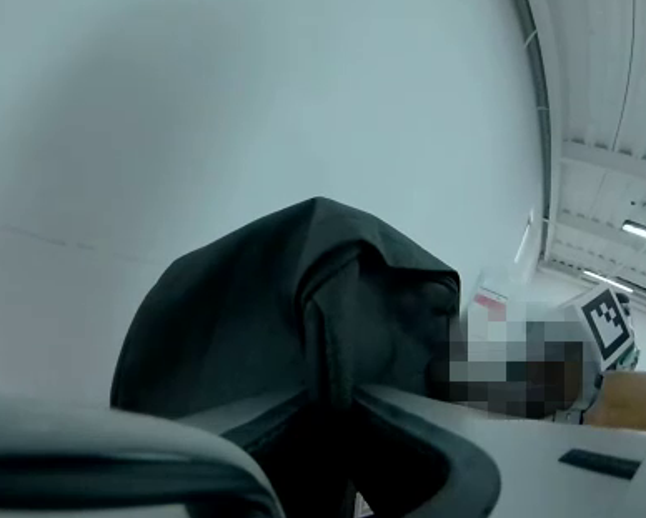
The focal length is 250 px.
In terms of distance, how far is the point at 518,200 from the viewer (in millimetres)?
1557

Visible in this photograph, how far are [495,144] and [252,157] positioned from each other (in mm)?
1162

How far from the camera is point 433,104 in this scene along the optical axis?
1.992 feet

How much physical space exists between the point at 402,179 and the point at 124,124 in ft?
1.912

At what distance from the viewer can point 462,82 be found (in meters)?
0.669

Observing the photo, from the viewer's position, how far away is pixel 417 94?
0.553 metres

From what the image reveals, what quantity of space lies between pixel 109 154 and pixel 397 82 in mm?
574

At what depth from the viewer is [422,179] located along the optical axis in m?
0.672

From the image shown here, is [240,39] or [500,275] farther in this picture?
[500,275]

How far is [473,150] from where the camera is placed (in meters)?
0.849

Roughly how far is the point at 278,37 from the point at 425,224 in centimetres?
63.8

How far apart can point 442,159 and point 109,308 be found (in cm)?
88.3

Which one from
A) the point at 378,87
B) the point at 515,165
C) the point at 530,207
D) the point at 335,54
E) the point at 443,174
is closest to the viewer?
the point at 335,54

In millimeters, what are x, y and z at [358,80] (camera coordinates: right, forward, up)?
(70, 437, 354)

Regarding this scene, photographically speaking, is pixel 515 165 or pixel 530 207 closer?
pixel 515 165

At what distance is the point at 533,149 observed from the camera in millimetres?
1568

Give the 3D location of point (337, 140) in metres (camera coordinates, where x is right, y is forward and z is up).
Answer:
(0.027, 0.453, 0.226)

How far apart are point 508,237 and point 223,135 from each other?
2051 millimetres

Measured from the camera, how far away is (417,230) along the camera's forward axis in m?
0.739

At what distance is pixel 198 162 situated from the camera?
0.319m

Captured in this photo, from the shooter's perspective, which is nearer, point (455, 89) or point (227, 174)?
point (227, 174)

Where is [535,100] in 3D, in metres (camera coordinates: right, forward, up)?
(1.590, 1.368, 1.204)

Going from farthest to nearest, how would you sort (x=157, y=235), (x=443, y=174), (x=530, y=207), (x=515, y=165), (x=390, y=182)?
(x=530, y=207) → (x=515, y=165) → (x=443, y=174) → (x=390, y=182) → (x=157, y=235)
